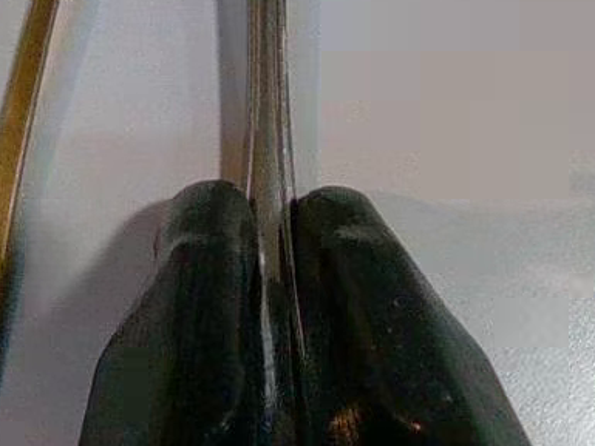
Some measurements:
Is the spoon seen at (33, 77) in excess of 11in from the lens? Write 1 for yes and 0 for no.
0
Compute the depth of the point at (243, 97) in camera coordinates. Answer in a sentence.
The camera is separated from the point at (243, 97) by 4.4in.
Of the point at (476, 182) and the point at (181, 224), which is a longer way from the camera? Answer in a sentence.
Comparing the point at (181, 224) and the point at (476, 182), the more distant object is the point at (476, 182).
